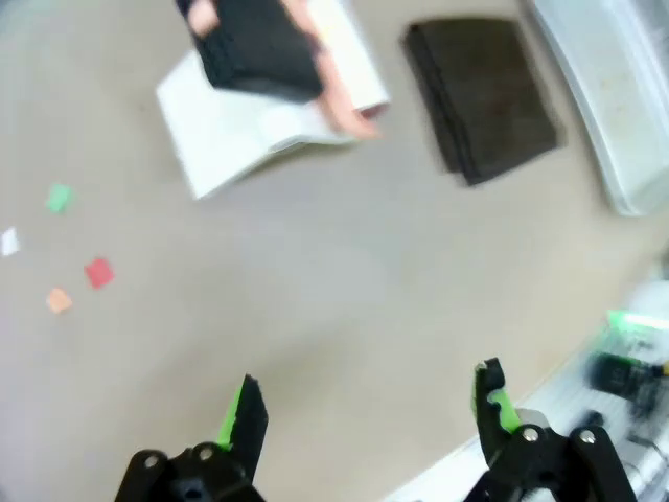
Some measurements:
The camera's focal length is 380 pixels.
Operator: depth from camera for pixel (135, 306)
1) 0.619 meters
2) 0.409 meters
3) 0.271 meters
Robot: 3)
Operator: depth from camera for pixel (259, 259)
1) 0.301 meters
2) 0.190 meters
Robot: 1)
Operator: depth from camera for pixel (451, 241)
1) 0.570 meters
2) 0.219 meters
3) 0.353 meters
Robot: 3)
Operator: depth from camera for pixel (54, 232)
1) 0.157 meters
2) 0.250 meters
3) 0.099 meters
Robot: 2)
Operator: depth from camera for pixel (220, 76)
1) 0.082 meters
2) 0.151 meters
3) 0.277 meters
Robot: 2)
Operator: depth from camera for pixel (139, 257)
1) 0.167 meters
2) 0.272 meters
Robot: 2)
